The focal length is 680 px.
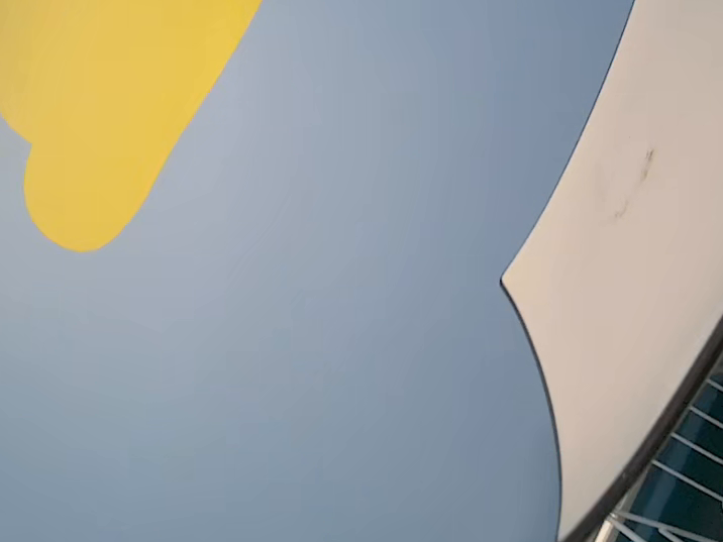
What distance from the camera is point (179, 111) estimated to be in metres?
0.53

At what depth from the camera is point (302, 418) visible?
53.8 cm

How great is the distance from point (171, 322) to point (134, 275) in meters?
0.04

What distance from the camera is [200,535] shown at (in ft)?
1.75

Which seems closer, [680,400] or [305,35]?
[680,400]

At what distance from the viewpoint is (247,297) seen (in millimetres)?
534

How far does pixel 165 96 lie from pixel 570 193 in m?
0.32

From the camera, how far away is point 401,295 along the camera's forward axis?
54.4 centimetres

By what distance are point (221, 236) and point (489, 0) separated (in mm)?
270

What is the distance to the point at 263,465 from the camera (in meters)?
0.54

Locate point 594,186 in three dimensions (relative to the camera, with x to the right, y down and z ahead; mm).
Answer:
(106, -36, 296)

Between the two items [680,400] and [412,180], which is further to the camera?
[412,180]

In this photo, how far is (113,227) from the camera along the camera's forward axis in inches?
20.72

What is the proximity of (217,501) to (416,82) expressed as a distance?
33.0cm

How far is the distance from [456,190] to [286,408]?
20.4 cm

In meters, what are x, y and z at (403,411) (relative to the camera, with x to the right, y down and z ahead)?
(0.037, 0.106, 0.545)

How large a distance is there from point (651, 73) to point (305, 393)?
35.4cm

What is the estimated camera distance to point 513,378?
55.4 cm

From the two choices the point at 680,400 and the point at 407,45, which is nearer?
the point at 680,400

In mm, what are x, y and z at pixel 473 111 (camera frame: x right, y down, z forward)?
(93, -118, 549)

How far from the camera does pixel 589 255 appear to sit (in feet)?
0.91
